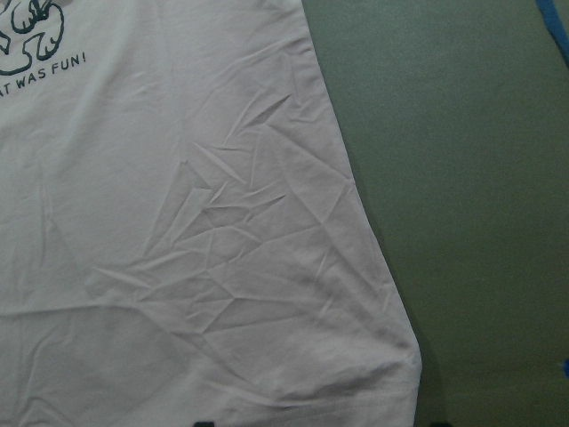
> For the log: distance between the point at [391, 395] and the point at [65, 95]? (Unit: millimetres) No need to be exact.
339
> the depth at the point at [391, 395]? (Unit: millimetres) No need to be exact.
241
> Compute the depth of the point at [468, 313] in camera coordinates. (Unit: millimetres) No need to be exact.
245
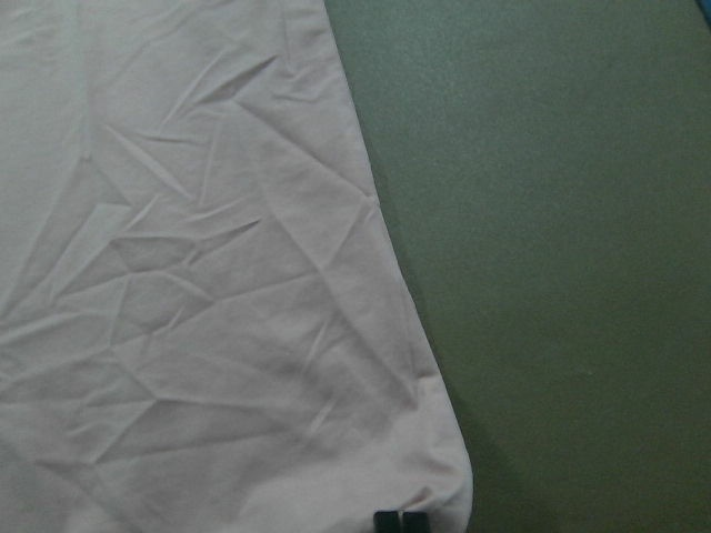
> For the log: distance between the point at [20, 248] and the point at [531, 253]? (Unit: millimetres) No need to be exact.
207
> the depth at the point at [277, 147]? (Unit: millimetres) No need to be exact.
214
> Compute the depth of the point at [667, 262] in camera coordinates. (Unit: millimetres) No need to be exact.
188
